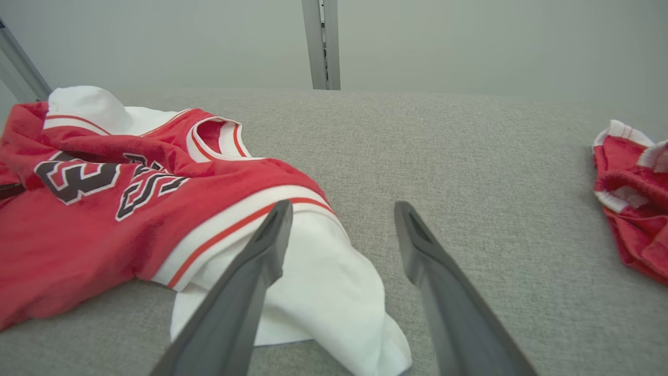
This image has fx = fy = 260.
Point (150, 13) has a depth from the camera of 0.623 m.
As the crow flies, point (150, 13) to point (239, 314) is 0.850 m.
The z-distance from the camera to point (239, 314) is 0.064 m.
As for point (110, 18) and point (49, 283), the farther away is point (110, 18).
